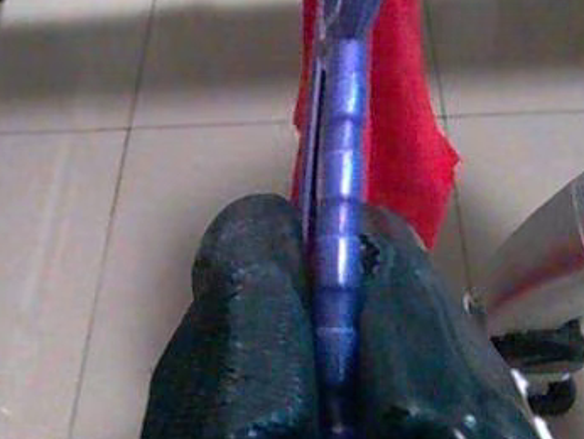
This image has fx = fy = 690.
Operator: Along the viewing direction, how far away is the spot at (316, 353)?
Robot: Looks like 70 millimeters.
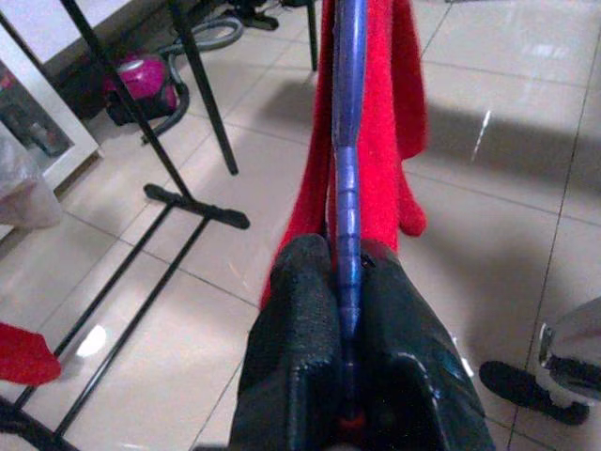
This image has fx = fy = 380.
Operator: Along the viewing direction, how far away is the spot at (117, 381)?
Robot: Looks like 823 millimeters.
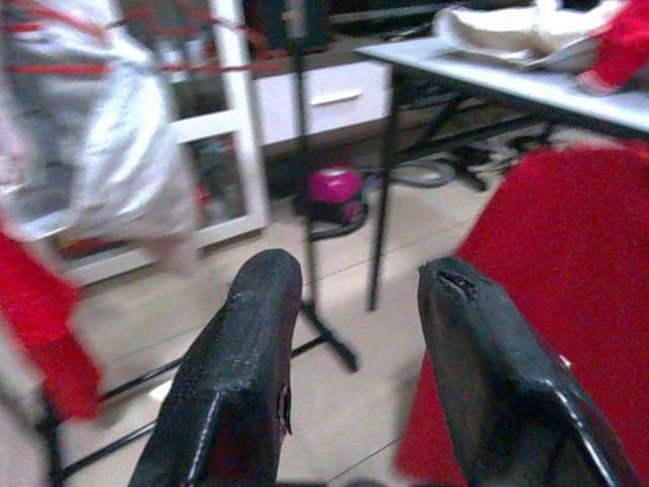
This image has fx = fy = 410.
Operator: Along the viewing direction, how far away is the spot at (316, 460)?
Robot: Looks like 799 millimeters.
